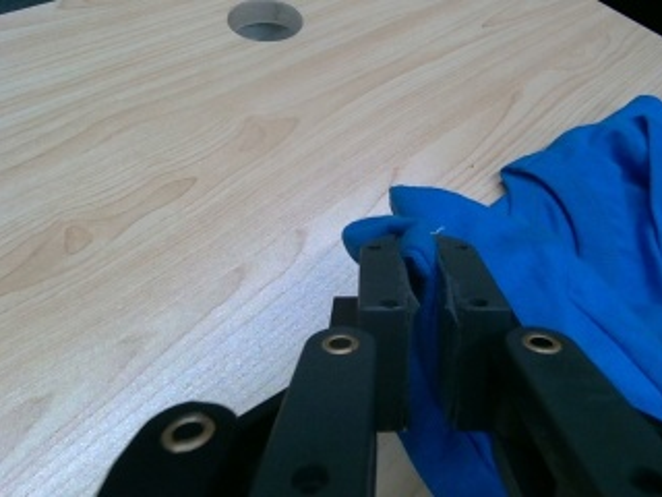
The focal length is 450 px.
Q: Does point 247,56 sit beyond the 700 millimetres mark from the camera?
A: No.
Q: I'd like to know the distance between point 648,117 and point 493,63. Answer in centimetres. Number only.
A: 10.4
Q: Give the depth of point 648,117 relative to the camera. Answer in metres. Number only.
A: 0.244
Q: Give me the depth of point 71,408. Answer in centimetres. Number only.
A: 16.7
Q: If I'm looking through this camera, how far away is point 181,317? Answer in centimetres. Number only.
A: 18.8
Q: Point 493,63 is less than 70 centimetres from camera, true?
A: Yes.
